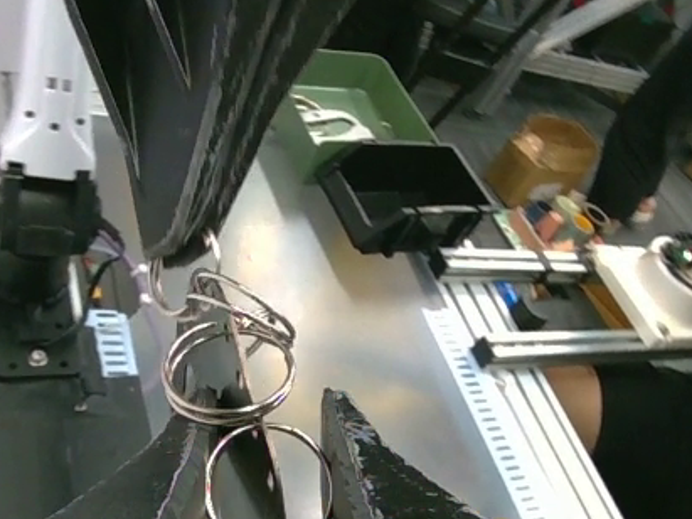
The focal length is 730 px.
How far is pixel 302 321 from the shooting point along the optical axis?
0.736m

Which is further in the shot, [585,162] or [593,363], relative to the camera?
[585,162]

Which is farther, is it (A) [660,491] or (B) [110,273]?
(A) [660,491]

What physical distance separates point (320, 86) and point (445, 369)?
0.464 meters

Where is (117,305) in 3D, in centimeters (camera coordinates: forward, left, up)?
(64.5, 20.7, -4.2)

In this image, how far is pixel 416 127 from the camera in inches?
38.67

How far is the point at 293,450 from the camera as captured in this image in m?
0.623

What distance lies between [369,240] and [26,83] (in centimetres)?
41.6

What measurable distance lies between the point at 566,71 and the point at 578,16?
40.0 centimetres

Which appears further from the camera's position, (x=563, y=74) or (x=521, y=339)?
(x=563, y=74)

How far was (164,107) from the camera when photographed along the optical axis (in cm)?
16.5

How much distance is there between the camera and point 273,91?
0.542 ft

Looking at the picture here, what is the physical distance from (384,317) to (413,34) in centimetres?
150.8

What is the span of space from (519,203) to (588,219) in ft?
0.794

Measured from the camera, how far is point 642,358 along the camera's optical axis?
93.9 centimetres

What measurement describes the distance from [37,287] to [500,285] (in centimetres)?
55.2

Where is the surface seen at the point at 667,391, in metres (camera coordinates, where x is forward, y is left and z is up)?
(0.966, -0.413, -0.172)

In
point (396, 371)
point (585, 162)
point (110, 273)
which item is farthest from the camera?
point (585, 162)

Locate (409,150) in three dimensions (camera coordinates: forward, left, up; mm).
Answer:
(895, -74, 128)

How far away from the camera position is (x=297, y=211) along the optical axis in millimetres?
844

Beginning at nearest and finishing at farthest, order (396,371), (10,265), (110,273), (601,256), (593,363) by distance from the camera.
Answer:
(10,265)
(110,273)
(396,371)
(593,363)
(601,256)

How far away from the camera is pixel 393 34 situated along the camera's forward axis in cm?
215.6

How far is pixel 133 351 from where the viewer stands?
0.621m
